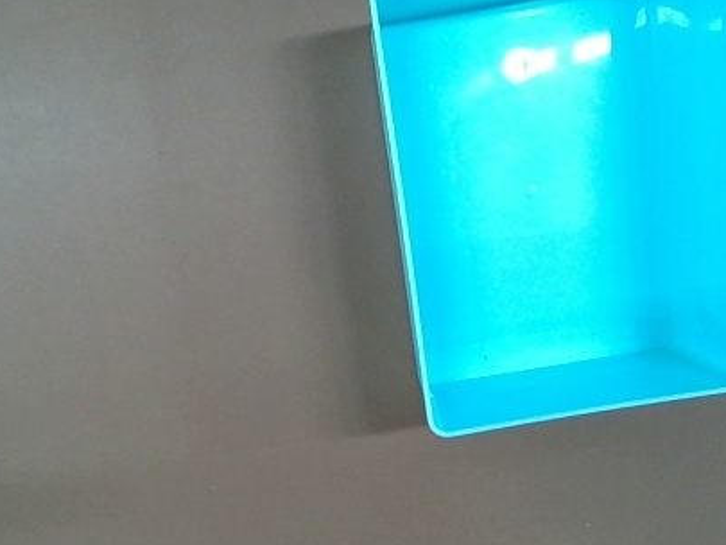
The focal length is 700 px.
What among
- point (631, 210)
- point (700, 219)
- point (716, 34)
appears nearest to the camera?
point (716, 34)

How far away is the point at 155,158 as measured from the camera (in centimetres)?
56.2

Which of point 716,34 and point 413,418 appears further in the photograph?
point 413,418

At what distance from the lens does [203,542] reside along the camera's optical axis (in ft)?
1.977

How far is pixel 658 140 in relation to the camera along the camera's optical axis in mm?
593

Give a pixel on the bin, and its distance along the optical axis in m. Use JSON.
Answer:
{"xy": [556, 210], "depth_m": 0.595}

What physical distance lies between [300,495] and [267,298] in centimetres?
18.1

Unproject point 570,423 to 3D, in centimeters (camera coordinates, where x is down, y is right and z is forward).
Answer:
(13.4, 18.2, 61.6)

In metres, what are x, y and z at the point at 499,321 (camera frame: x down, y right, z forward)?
(0.043, 0.116, 0.604)

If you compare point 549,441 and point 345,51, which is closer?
point 345,51

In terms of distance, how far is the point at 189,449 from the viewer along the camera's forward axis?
1.941 feet

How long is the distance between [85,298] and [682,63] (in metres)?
0.505

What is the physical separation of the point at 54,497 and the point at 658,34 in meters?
0.636

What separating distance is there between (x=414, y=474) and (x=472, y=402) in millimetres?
96

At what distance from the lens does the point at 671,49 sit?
0.564 m

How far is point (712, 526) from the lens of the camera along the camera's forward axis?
63.8 centimetres

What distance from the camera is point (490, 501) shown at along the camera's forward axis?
2.030 feet

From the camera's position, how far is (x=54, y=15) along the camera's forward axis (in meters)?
0.543
